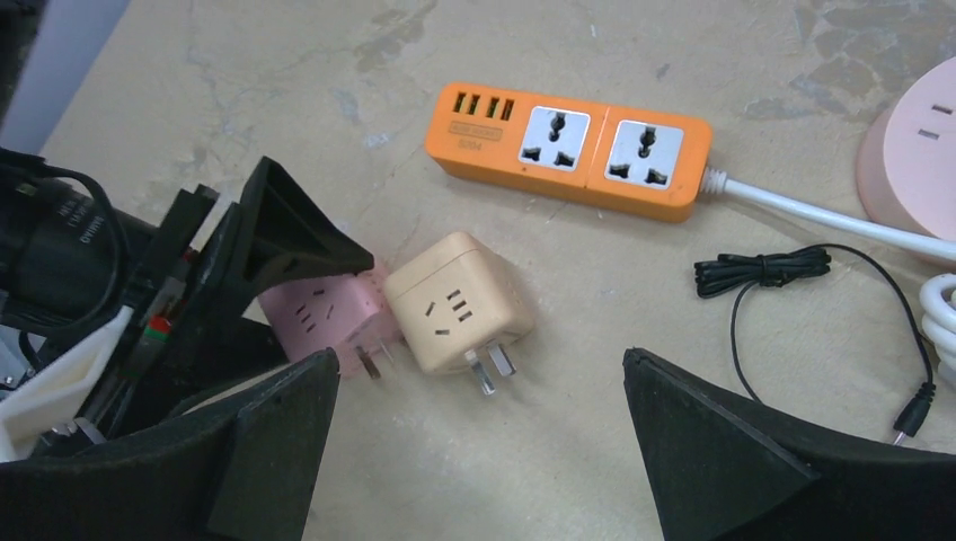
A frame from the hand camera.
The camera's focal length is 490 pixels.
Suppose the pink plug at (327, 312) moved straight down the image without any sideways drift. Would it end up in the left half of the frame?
Yes
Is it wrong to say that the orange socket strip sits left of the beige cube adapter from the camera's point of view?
Yes
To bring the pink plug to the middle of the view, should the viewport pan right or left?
Left
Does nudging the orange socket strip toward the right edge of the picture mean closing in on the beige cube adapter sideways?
No
